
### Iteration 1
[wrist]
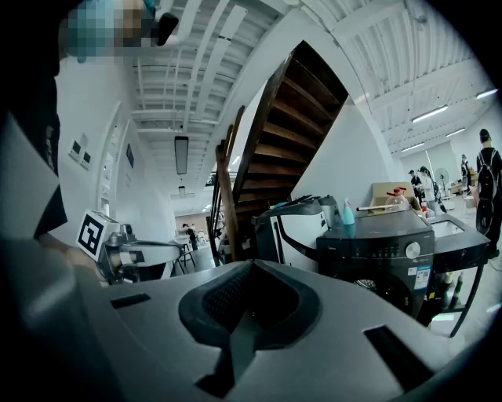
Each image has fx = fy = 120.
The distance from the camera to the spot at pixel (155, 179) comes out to 228 cm.
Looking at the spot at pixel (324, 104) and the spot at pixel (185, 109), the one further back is the spot at pixel (324, 104).
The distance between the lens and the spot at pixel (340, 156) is 153 cm.

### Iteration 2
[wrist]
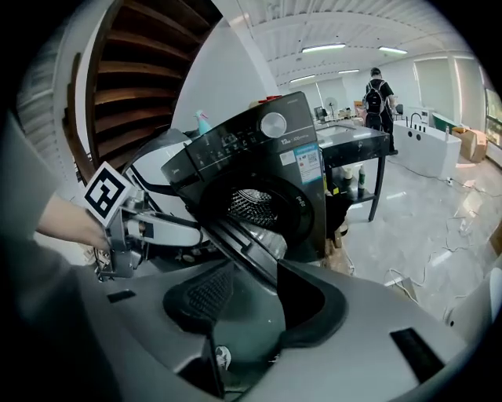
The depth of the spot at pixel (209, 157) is 35 cm.
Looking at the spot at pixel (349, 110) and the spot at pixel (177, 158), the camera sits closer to the spot at pixel (177, 158).
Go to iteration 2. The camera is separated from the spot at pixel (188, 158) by 37 cm.
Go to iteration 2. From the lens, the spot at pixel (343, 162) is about 63 cm away.
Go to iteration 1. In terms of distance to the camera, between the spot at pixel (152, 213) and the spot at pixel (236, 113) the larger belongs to the spot at pixel (152, 213).
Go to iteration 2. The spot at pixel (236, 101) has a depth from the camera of 130 cm.
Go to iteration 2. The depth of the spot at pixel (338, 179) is 109 cm.
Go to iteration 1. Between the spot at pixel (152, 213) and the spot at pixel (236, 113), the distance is 247 cm.
